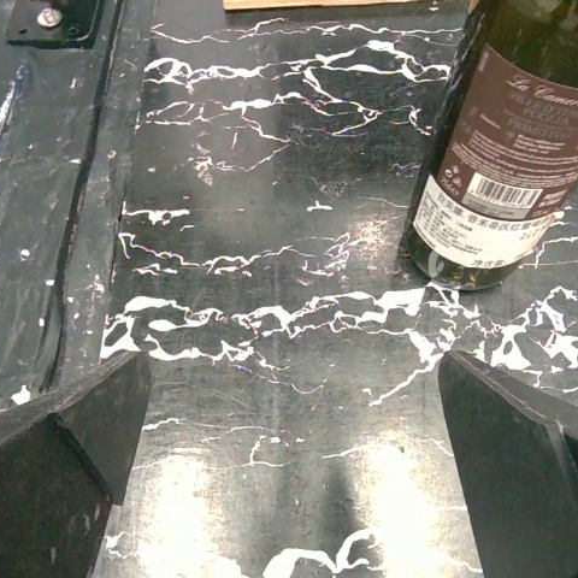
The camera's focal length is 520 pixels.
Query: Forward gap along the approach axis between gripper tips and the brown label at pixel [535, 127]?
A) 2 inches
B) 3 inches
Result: B
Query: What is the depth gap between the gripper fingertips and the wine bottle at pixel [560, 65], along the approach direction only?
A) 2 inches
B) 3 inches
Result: B
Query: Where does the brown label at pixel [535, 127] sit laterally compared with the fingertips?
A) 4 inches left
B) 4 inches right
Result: B
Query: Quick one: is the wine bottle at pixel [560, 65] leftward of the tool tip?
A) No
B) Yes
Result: A
